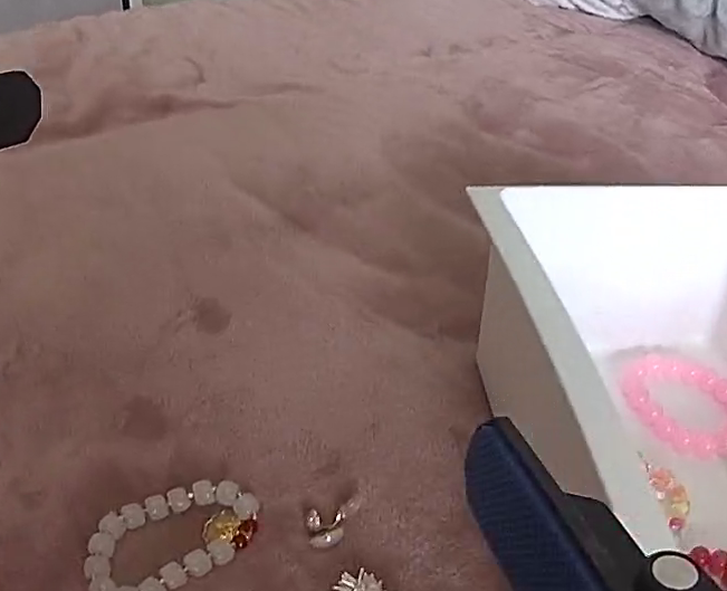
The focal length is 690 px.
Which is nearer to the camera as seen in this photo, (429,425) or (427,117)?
(429,425)

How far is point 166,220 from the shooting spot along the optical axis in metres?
0.413

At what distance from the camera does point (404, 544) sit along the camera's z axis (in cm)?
26.8

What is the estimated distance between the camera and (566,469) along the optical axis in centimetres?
22.1

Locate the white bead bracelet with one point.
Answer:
[170, 542]

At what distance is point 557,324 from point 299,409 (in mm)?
134

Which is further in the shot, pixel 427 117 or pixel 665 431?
pixel 427 117

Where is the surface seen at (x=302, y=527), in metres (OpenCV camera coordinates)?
(-0.022, 0.095, 0.271)

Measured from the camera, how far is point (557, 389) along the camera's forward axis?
0.702 ft

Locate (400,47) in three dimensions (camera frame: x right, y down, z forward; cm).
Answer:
(4.3, -24.4, 65.6)

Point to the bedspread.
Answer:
[212,277]

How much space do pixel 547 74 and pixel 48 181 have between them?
0.491 meters

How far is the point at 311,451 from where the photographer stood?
300mm

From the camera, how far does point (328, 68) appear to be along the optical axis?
0.601m

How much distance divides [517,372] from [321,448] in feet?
0.301

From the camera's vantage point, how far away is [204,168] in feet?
1.517

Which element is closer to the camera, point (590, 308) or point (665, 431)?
point (665, 431)

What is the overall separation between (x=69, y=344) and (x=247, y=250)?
12.2 centimetres

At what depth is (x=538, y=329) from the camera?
0.769 feet
